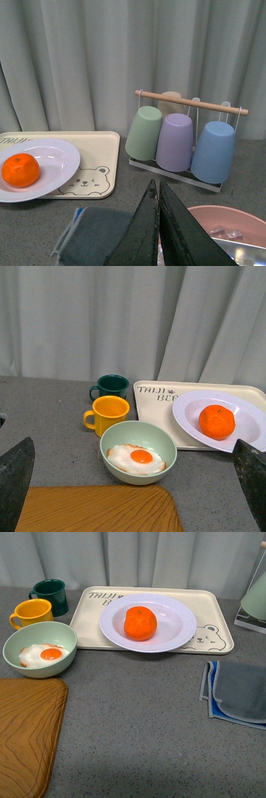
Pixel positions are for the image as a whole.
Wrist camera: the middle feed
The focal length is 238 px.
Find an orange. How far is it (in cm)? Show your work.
Pixel: (216, 421)
Edges: (200, 413), (233, 430)
Span in the image = sqrt((233 - 200)**2 + (430 - 413)**2) = 37 px
True span ~ 7.6 cm
Depth = focal length * true span / span in the image = 238 * 7.6 / 37 = 48.9 cm
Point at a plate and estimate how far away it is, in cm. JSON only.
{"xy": [253, 429], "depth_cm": 55.0}
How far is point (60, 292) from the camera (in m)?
0.582
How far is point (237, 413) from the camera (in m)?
0.599
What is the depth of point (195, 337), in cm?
62.5
